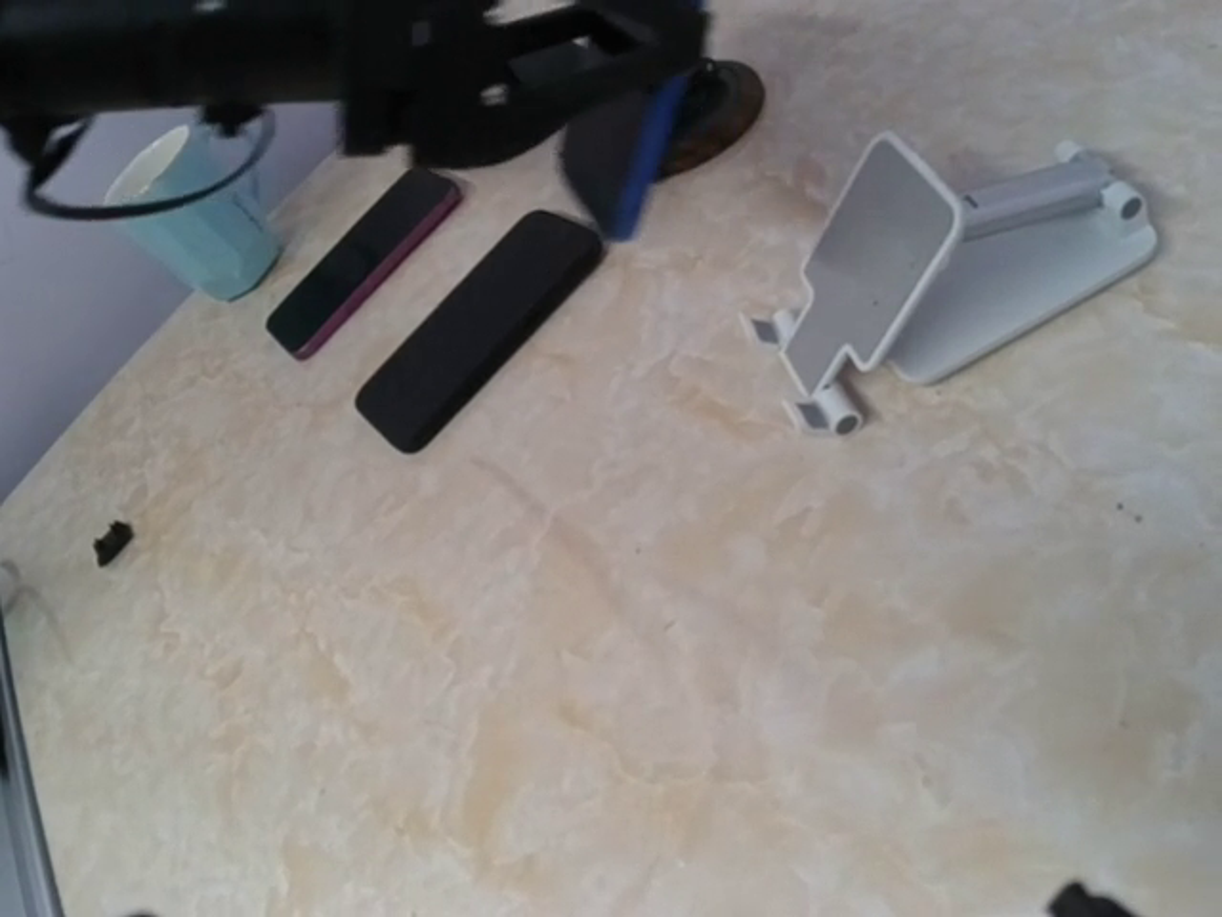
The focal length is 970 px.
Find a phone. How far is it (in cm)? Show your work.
Pixel: (422, 199)
Edge pixels: (280, 344), (441, 178)
Apparent size = sqrt((441 - 280)^2 + (344 - 178)^2) = 231 px
Actual size: about 14.5 cm
Depth = focal length * actual size / apparent size = 970 * 14.5 / 231 = 60.9 cm
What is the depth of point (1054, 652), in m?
0.267
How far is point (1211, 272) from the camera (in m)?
0.308
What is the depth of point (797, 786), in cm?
28.3
